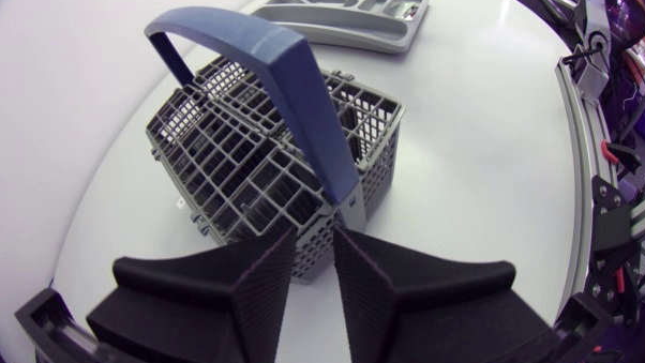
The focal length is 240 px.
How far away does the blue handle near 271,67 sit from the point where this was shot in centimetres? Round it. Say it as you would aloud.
seven centimetres
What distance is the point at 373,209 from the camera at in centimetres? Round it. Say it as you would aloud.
twenty-five centimetres
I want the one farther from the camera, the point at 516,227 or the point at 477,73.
the point at 477,73
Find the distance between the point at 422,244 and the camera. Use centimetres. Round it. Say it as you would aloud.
twenty-two centimetres
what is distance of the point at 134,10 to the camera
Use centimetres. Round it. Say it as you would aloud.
thirty-four centimetres
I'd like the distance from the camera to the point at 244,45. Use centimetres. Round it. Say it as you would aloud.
seven centimetres
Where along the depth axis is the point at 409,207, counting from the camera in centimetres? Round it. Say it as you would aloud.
twenty-four centimetres
